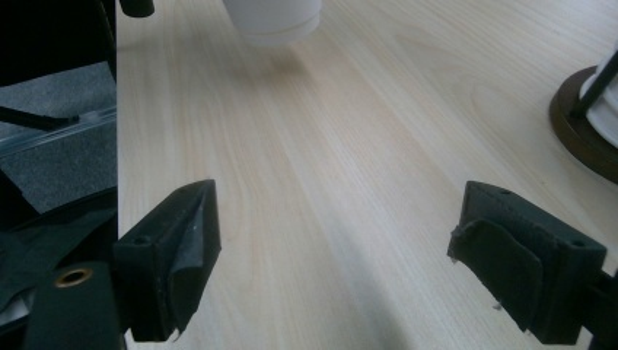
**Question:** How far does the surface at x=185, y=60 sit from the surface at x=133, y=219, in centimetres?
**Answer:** 16.0

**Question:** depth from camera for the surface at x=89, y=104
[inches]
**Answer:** 46.5

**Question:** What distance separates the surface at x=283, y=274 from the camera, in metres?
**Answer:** 0.159

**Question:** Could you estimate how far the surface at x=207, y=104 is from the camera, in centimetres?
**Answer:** 24.3

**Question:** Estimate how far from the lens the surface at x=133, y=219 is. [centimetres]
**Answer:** 18.5

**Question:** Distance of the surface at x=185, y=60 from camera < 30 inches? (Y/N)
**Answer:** Y.

